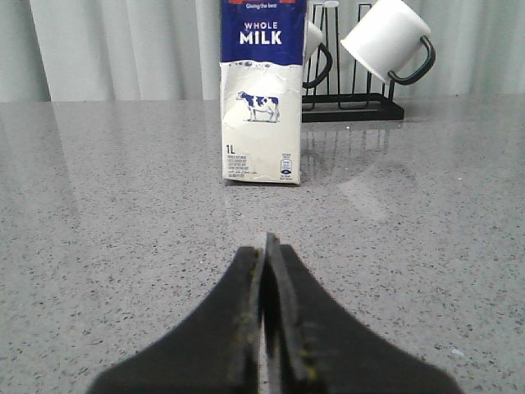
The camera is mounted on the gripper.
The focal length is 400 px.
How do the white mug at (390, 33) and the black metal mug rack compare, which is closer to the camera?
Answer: The white mug
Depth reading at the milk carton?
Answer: 337 millimetres
